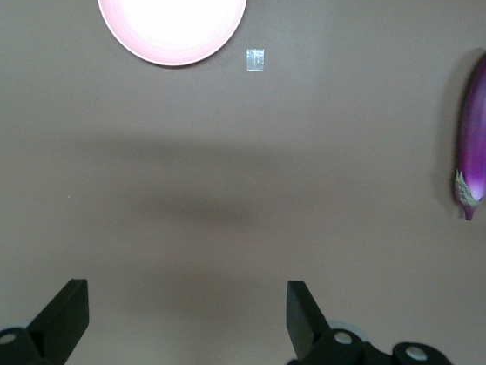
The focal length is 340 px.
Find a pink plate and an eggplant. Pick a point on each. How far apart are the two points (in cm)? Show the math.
Pink plate: pixel (172, 0), depth ≈ 45.7 cm
Eggplant: pixel (473, 152), depth ≈ 47.7 cm
Offset across the image ≈ 47.4 cm
Depth offset = 47.7 - 45.7 = 2.0 cm
Straight-line distance = √(offset across the image² + depth offset²) = √(47.4² + 2.0²) = 47.4 cm
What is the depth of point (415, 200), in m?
0.514
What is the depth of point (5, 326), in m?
0.566
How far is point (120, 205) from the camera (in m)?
0.520
